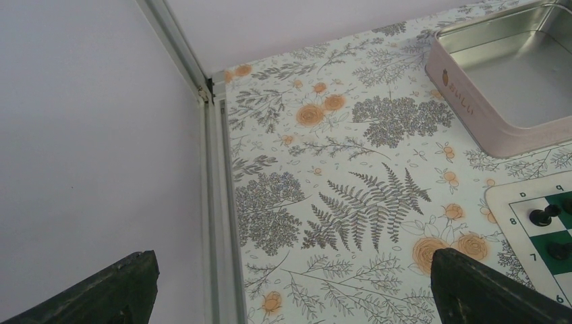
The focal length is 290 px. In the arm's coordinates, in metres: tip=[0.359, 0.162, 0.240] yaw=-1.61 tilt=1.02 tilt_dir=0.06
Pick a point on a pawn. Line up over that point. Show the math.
Pawn: pixel (541, 217)
Where the gripper would land: (332, 321)
Offset right in the picture ~ 0.214 m
Offset up in the picture ~ 0.085 m
Picture right, in the arm's axes = (cos(yaw), sin(yaw)) = (cos(-1.61), sin(-1.61)) = (-0.039, -0.999)
Picture up, in the arm's axes = (-sin(yaw), cos(yaw)) = (0.999, -0.039)
Move = offset right * picture right + offset up * picture up = 0.214 * (-0.039, -0.999) + 0.085 * (0.999, -0.039) = (0.077, -0.217) m
New position = tip + move = (0.359, 0.162) + (0.077, -0.217) = (0.436, -0.055) m
Length of the move = sqrt(0.077**2 + (-0.217)**2) = 0.230 m
Lined up before moving (within 0.02 m)? 0.230 >= 0.02, so no
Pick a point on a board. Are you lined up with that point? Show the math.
Board: pixel (515, 198)
Where the gripper would land: (332, 321)
Offset right in the picture ~ 0.208 m
Offset up in the picture ~ 0.113 m
Picture right, in the arm's axes = (cos(yaw), sin(yaw)) = (cos(-1.61), sin(-1.61)) = (-0.039, -0.999)
Picture up, in the arm's axes = (-sin(yaw), cos(yaw)) = (0.999, -0.039)
Move = offset right * picture right + offset up * picture up = 0.208 * (-0.039, -0.999) + 0.113 * (0.999, -0.039) = (0.105, -0.212) m
New position = tip + move = (0.359, 0.162) + (0.105, -0.212) = (0.464, -0.050) m
Length of the move = sqrt(0.105**2 + (-0.212)**2) = 0.237 m
Lined up (within 0.02 m)? 0.237 >= 0.02, so no
